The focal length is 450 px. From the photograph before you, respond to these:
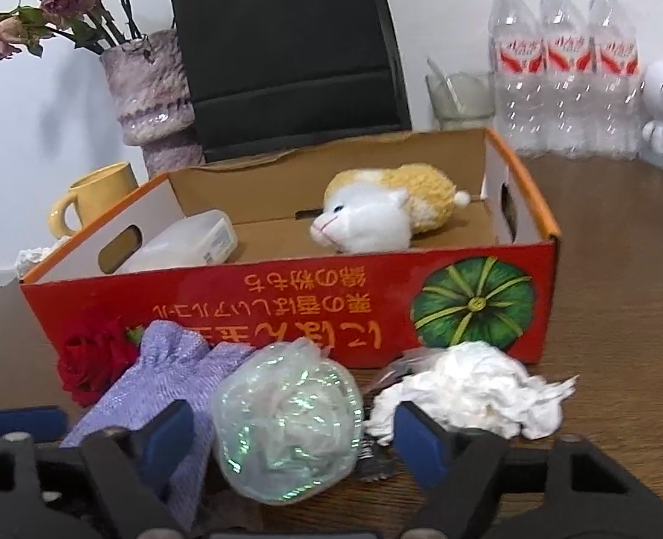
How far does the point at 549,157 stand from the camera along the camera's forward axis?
0.498m

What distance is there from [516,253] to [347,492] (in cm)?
12.3

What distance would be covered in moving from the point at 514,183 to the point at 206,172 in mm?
302

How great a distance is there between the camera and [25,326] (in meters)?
0.362

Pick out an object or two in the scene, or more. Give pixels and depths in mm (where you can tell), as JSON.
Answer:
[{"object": "clear plastic case", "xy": [185, 245]}, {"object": "plush toy", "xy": [384, 212], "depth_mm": 273}, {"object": "iridescent cellophane ball", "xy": [288, 438], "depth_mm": 120}, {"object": "purple cloth pouch", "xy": [167, 369], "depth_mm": 209}, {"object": "orange cardboard box", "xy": [294, 302], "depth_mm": 217}]

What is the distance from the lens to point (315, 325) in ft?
0.730

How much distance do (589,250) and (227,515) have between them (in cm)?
30.2

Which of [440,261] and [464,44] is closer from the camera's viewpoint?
[440,261]

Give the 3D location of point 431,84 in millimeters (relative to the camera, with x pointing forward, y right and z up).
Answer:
(514, 126, 229)

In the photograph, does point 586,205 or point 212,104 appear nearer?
point 586,205

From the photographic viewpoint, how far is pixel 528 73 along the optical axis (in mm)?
456

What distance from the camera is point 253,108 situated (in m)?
0.511

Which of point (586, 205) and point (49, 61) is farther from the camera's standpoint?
point (49, 61)

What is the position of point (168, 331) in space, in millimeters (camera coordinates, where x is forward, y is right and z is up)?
(230, -88, -33)

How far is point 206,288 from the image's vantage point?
223 mm

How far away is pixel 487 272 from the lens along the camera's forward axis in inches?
7.44

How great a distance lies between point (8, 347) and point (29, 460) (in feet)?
1.187

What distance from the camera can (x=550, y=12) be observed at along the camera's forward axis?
42.6 cm
